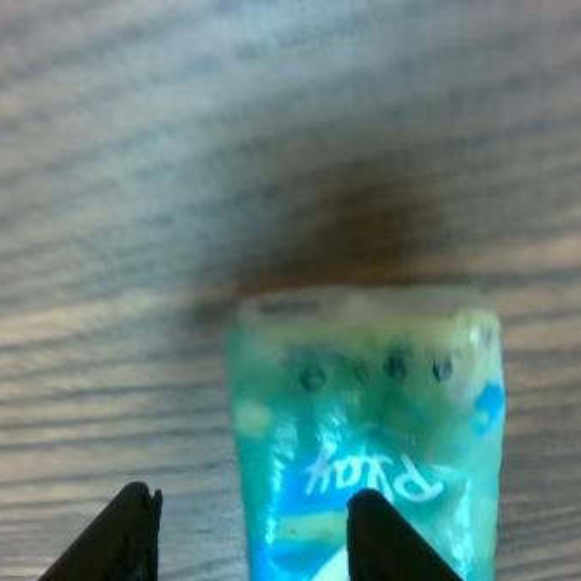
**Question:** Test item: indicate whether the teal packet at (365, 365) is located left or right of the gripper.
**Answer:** right

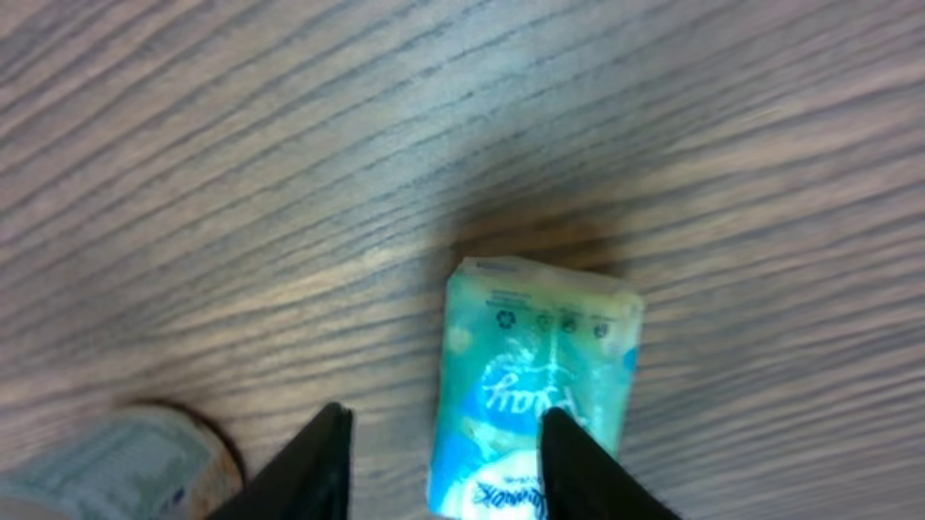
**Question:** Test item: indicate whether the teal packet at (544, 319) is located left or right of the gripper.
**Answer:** right

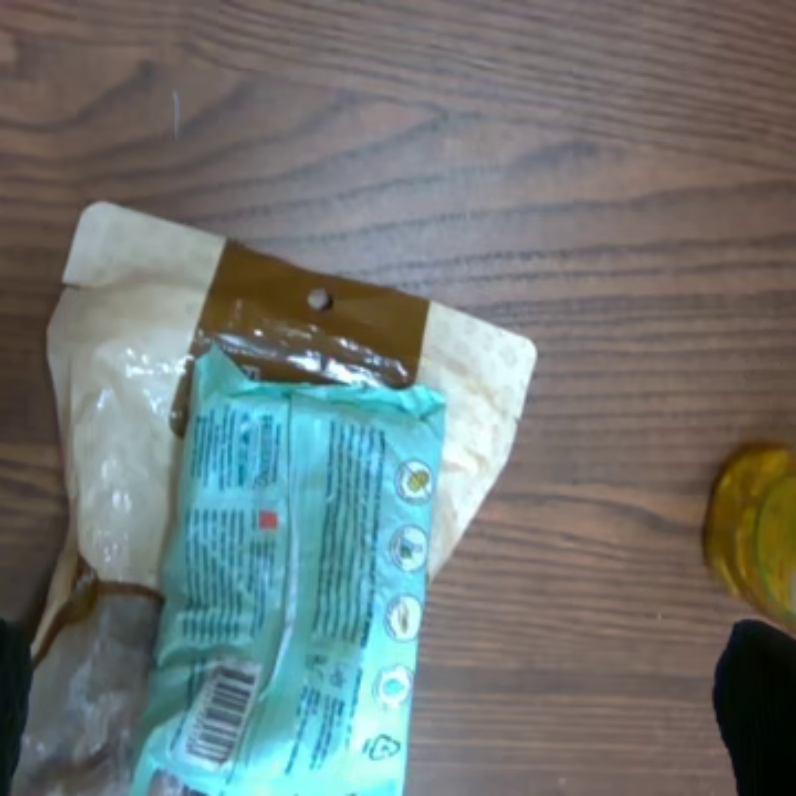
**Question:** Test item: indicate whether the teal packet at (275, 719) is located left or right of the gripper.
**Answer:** left

